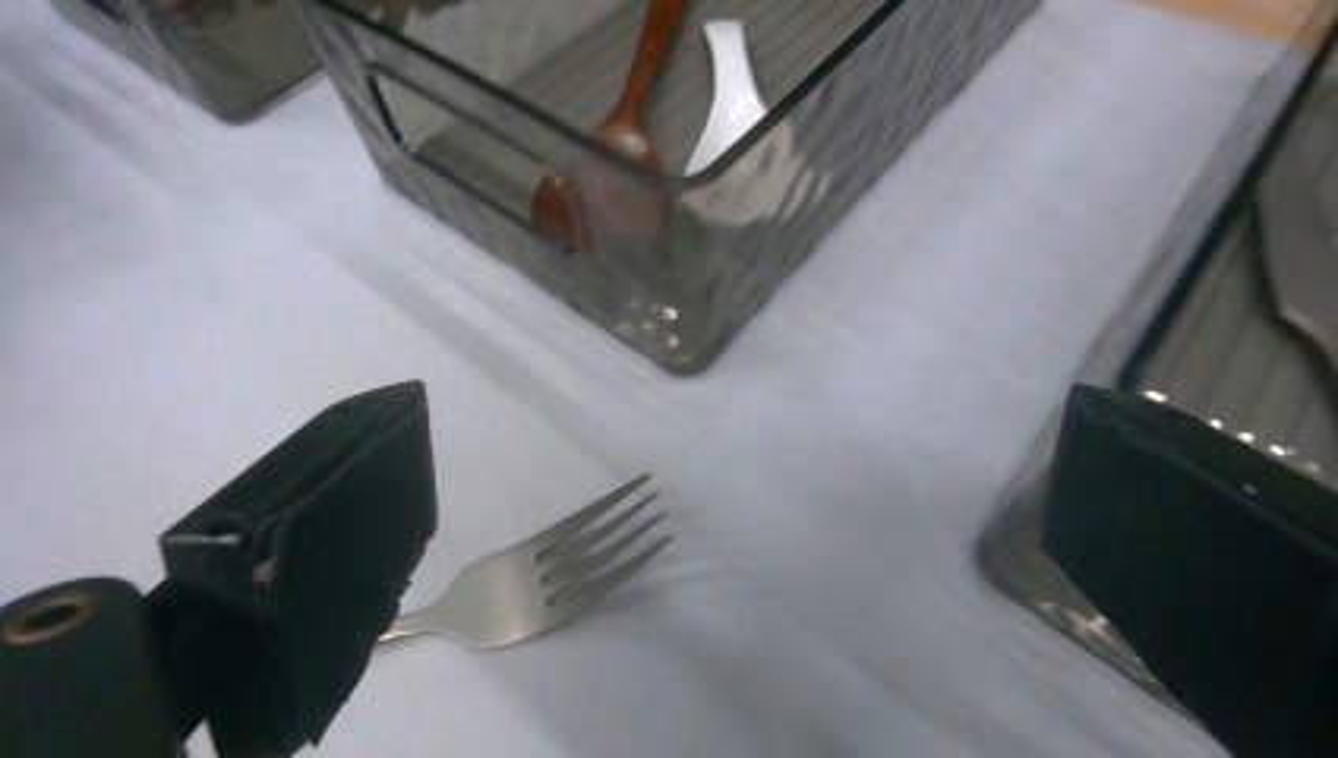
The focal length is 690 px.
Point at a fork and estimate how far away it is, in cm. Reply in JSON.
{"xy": [519, 592], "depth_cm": 17.1}
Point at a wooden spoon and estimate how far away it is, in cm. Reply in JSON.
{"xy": [620, 124], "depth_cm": 23.7}
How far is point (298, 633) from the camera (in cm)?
6.1
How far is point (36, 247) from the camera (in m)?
0.244
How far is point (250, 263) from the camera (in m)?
0.235
